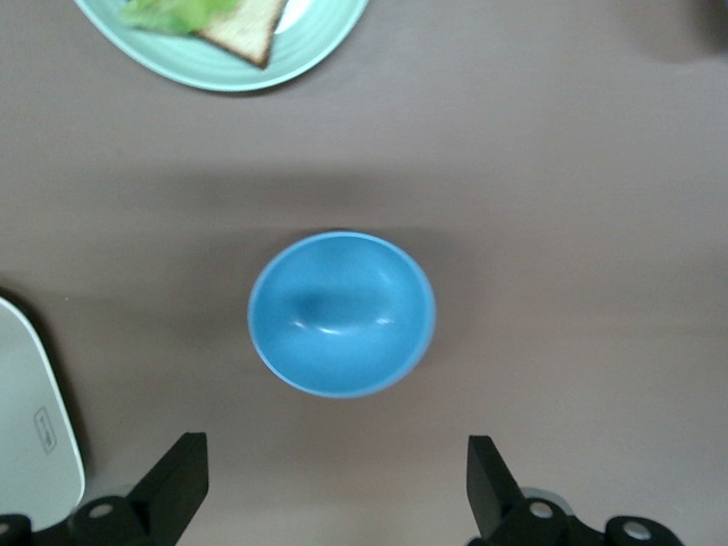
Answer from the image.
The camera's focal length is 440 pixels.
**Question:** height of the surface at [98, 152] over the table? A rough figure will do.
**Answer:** 0 inches

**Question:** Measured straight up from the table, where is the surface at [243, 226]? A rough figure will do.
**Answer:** 0 inches

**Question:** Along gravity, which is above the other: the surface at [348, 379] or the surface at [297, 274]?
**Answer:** The surface at [348, 379]

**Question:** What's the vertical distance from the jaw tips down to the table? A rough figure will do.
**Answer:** 8 inches

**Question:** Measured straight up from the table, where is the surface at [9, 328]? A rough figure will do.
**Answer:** 1 inch

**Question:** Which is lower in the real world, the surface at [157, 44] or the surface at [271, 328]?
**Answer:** The surface at [157, 44]

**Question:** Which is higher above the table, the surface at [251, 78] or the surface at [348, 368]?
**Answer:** The surface at [348, 368]

